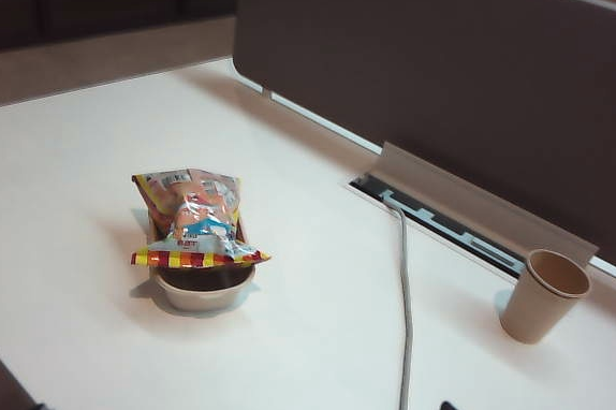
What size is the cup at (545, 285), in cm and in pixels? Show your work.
Physical span ≈ 11.5 cm
Edge pixels: (504, 327), (571, 260)
Apparent span = √((571 − 504)² + (327 − 260)²) = 95 px
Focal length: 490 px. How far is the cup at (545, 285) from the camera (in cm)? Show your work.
Distance = focal length × physical span / apparent span = 490 × 11.5 / 95 = 59.3 cm
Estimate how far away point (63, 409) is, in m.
0.440
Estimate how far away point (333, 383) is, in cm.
51.1
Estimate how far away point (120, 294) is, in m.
0.556
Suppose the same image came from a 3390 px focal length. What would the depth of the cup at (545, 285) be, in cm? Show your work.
Distance = focal length × physical span / apparent span = 3390 × 11.5 / 95 = 410.4 cm
